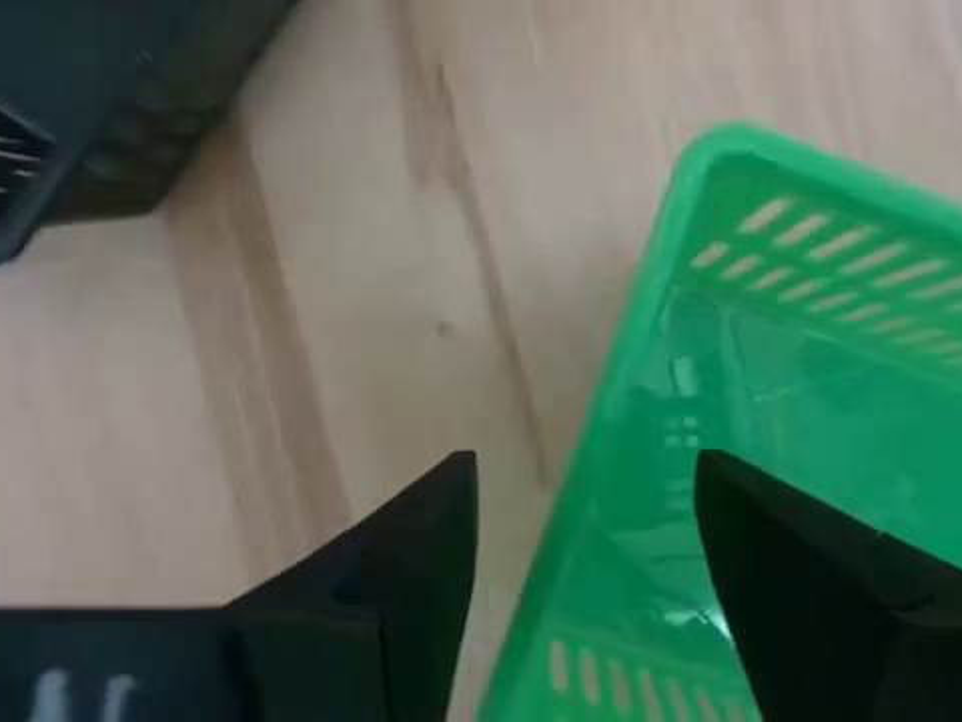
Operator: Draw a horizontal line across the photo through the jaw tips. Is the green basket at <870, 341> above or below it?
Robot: Above.
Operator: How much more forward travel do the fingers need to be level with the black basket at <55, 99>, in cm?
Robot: 5.7 cm.
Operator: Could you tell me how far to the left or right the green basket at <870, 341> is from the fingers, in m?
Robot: Right: 0.069 m.
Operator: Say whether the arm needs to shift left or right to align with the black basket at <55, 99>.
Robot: Left.
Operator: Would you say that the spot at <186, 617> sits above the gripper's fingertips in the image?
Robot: No.
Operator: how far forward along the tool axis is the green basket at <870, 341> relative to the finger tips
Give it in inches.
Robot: 1.8 in.
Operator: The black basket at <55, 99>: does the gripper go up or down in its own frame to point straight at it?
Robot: Up.
